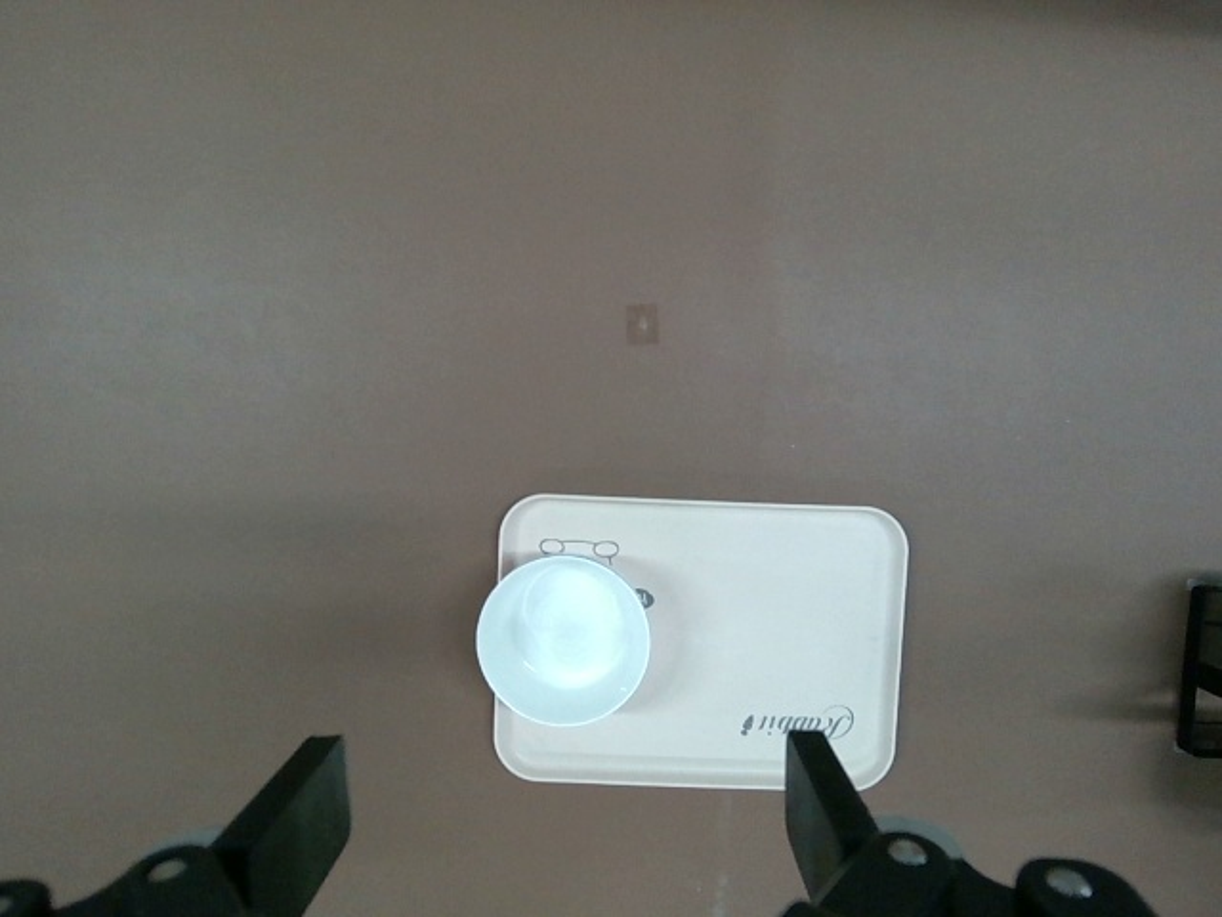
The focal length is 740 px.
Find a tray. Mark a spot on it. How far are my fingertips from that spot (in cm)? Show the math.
Where the fingertips would meet: at (570, 746), depth ≈ 16.4 cm
Tray: at (774, 600), depth ≈ 56.3 cm
Forward = object depth - fingertip depth = 56.3 - 16.4 = 39.9 cm
Right of the fingertips ≈ 13.0 cm
Down from the fingertips ≈ 4.0 cm
Straight-line distance = √(forward² + right² + down²) = √(39.9² + 13.0² + 4.0²) = 42.2 cm
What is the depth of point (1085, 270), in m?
0.548
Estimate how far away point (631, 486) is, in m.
0.559
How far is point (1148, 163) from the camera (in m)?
0.543
